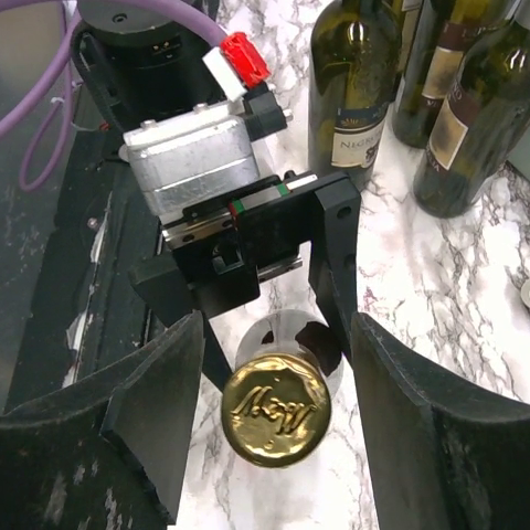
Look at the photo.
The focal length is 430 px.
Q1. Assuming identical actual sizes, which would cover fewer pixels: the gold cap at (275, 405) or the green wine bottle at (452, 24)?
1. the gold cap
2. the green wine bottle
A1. 2

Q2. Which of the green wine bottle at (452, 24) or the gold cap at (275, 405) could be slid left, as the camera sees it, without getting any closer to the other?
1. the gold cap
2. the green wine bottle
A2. 1

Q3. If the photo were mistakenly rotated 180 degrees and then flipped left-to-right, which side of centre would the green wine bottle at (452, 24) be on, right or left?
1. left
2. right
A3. 2

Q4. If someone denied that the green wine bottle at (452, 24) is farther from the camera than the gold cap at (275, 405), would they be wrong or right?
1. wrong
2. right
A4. 1

